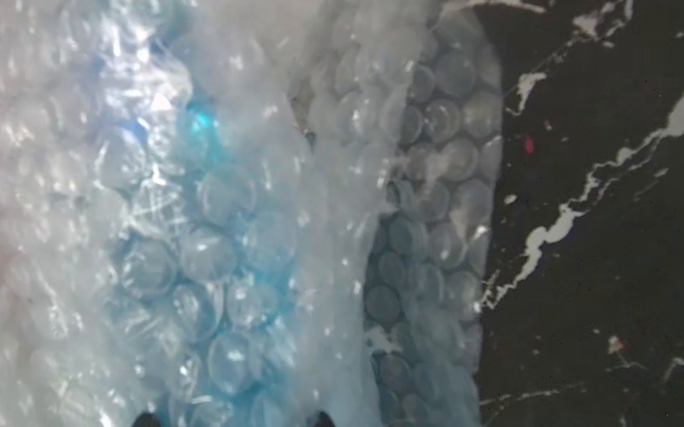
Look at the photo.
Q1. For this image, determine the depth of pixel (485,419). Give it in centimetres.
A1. About 17.0 cm

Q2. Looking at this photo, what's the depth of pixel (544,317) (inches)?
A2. About 6.6 in

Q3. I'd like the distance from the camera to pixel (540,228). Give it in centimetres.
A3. About 16.3 cm

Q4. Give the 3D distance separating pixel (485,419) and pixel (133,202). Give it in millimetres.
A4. About 132 mm

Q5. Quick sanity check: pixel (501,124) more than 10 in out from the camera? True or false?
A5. False

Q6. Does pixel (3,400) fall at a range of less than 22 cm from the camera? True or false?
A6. True

